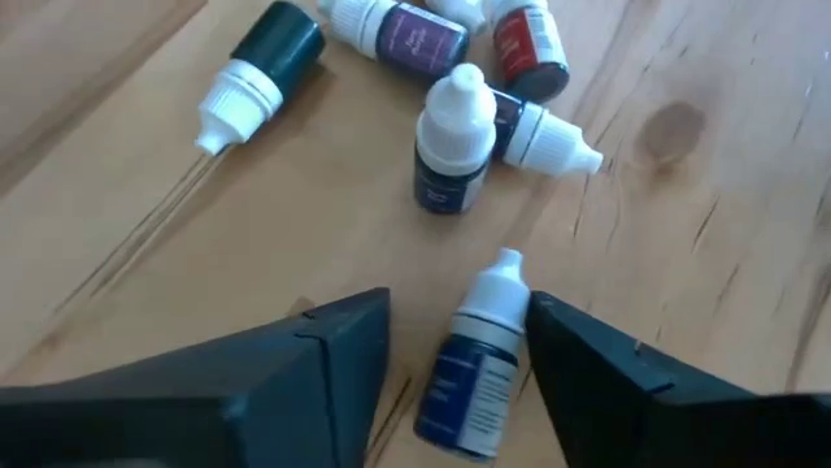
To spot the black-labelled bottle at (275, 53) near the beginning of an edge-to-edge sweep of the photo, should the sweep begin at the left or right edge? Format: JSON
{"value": "left"}
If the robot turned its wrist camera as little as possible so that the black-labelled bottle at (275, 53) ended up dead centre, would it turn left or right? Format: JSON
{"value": "left"}
